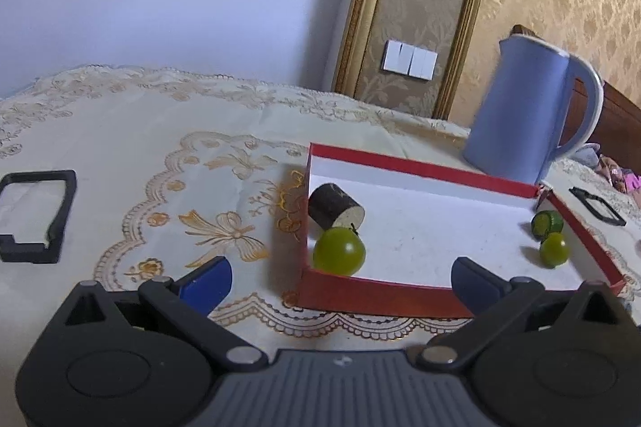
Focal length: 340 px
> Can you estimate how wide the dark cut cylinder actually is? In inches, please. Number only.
1.8
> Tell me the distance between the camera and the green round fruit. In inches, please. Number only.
8.2
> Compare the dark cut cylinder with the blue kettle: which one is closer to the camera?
dark cut cylinder
